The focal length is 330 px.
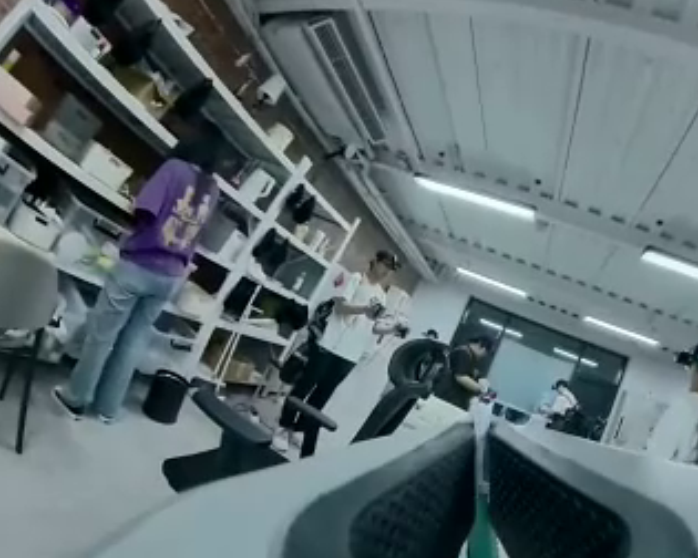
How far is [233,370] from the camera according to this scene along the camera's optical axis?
292.6cm

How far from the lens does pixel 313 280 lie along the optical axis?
143.49 inches

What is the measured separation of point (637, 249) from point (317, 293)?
321.4 centimetres

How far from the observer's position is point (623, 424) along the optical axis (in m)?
3.62

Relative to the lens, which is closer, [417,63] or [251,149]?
[417,63]

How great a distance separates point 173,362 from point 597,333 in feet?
16.58

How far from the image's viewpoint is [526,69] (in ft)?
5.70

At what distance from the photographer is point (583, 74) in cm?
146.3

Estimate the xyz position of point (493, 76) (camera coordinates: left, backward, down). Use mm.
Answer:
(-916, -1967, -1450)

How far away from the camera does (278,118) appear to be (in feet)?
10.35

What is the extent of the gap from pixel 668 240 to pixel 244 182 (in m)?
3.74

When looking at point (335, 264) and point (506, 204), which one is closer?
point (506, 204)

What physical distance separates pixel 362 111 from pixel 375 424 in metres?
2.81

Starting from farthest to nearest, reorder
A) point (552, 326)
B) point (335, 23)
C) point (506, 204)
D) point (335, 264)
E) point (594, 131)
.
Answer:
point (552, 326) → point (335, 264) → point (506, 204) → point (335, 23) → point (594, 131)

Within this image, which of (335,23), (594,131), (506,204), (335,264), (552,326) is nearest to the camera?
(594,131)

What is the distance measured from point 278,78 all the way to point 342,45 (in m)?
0.53

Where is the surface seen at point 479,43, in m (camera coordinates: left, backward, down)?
(-0.740, -1.785, -1.563)

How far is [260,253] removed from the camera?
2.77 meters

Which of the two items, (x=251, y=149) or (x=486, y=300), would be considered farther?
(x=486, y=300)

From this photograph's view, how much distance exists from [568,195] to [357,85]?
217.9cm

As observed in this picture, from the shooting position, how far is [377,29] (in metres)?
2.23

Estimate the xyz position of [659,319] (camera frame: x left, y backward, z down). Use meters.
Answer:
(-4.301, -3.385, 0.685)

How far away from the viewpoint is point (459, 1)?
1396 millimetres
